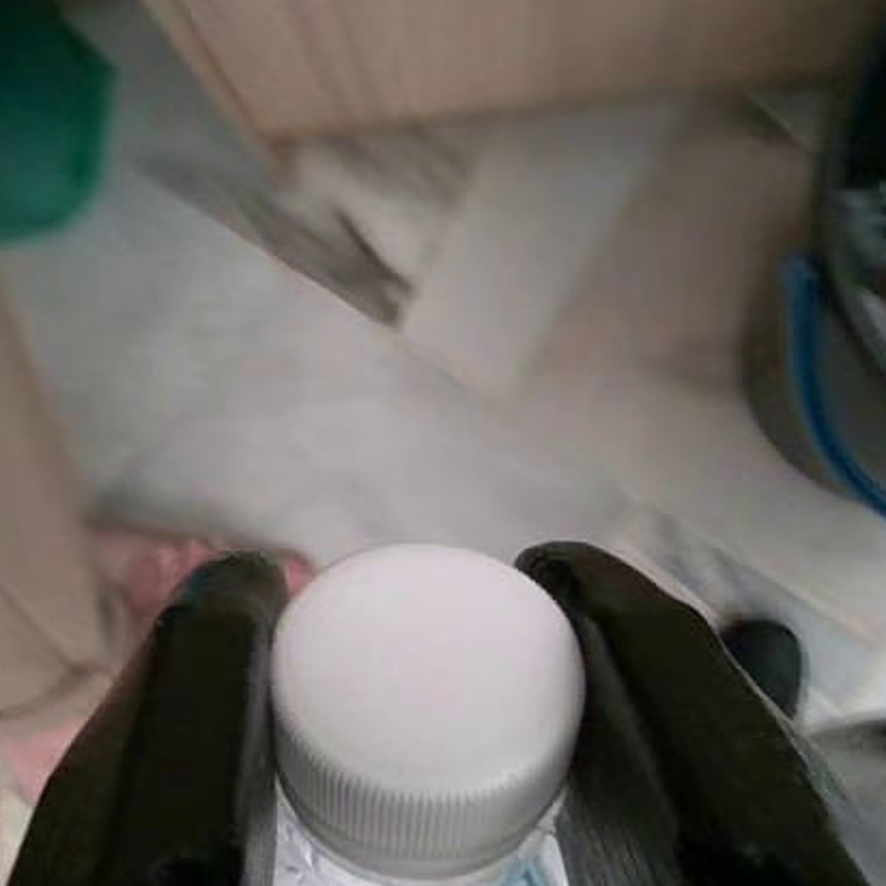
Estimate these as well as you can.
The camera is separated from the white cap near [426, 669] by 3.1 in.
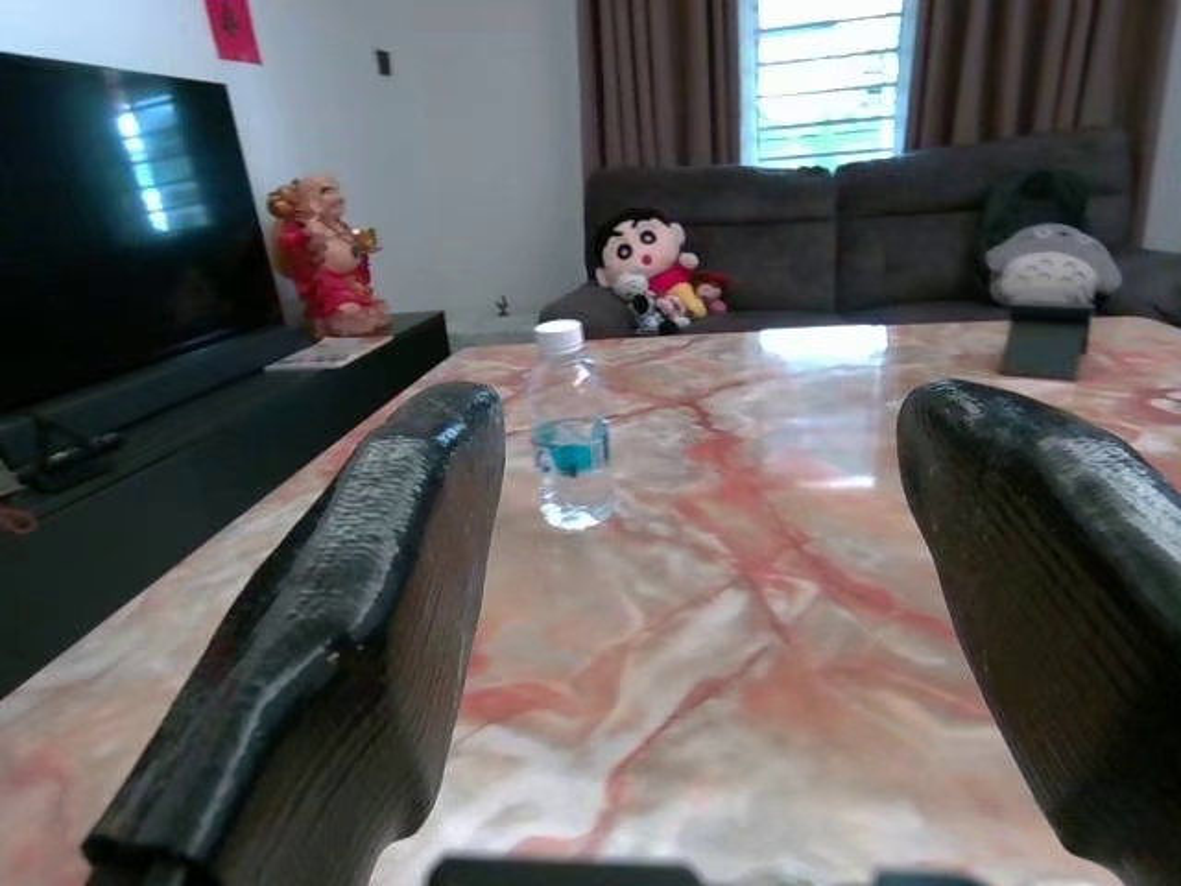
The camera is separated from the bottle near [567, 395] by 18.6 in.
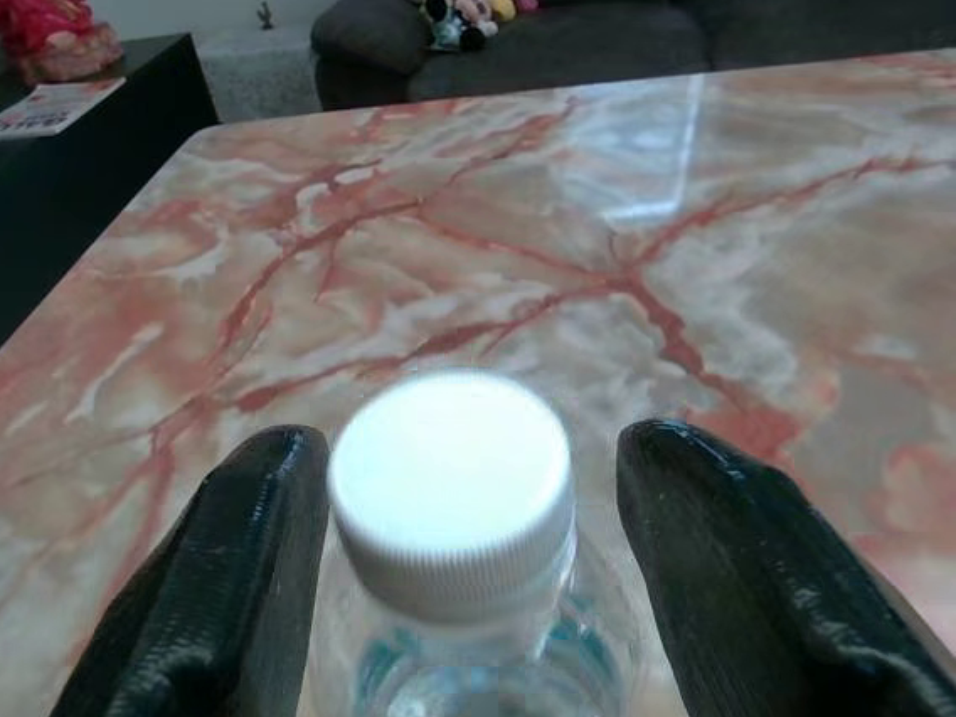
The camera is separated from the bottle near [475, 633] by 3.2 in.
